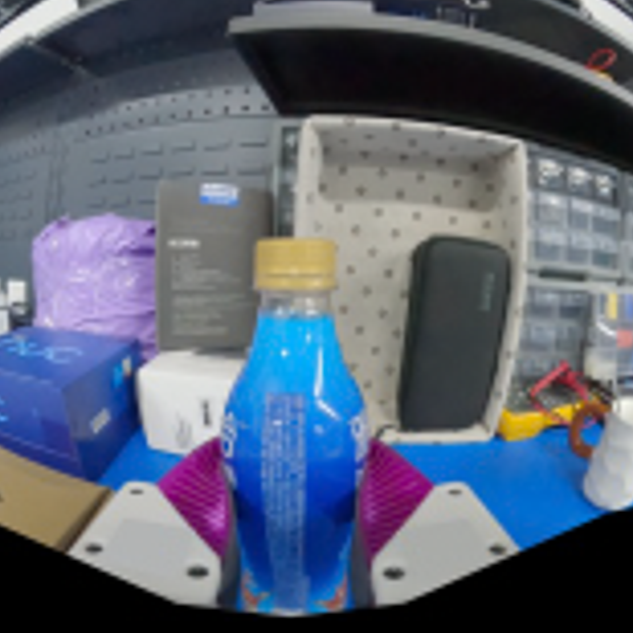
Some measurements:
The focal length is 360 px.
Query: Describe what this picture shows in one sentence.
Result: A gripper with purple ridged fingers holds a blue bottle with a gold cap above a blue work surface, with boxes, a dotted fabric bin and a dark case behind it.
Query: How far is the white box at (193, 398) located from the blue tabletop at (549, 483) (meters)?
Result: 0.378 m.
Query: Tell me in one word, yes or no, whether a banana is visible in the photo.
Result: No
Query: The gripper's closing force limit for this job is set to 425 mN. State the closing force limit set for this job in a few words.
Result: 425 mN
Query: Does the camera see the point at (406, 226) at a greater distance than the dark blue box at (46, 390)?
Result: Yes.
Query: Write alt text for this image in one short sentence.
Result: A blue drink bottle held between purple gripper pads at a cluttered workbench.
